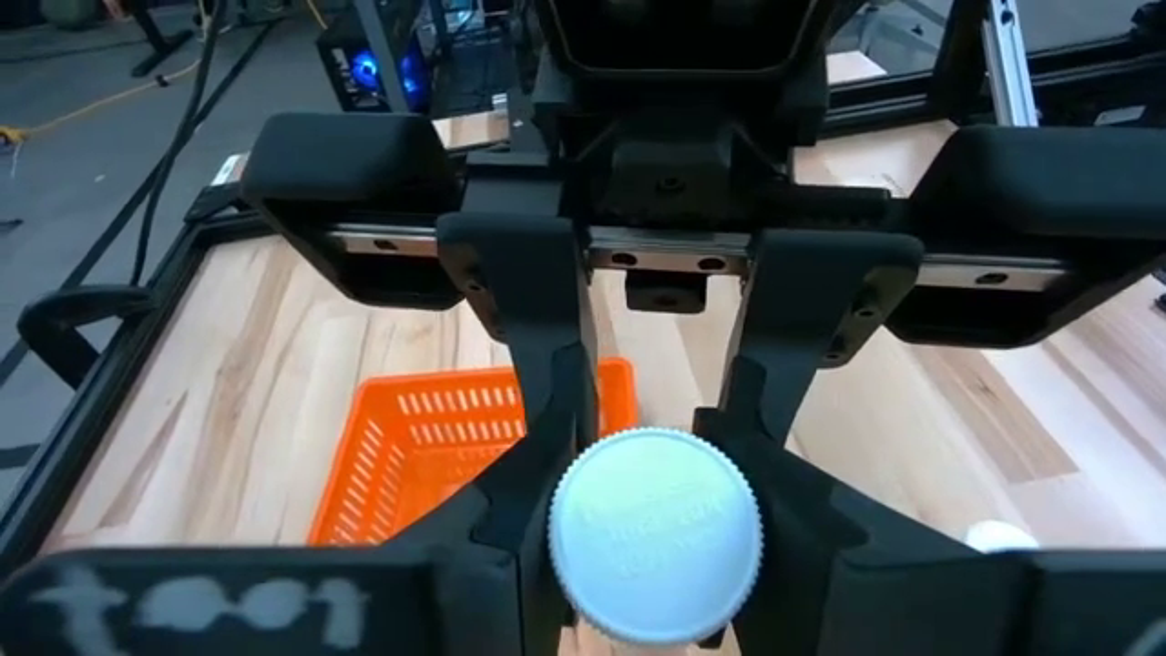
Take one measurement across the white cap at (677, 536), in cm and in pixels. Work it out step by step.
Real size ~ 2.5 cm
Endpoints: (549, 536), (760, 536)
Size in the image = 760 - 549 = 211 px
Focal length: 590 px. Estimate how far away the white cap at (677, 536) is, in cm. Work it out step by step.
Depth = focal length * real size / size in the image = 590 * 2.5 / 211 = 7.0 cm
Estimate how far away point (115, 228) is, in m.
2.28
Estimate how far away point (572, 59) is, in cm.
11.6
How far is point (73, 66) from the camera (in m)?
3.70
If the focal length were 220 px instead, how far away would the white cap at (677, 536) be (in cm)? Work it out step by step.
Depth = focal length * real size / size in the image = 220 * 2.5 / 211 = 2.6 cm
